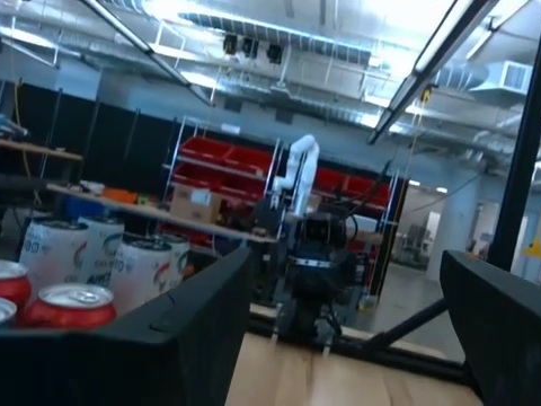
the red can at x=71, y=306 distance (gripper tips): 0.273 meters
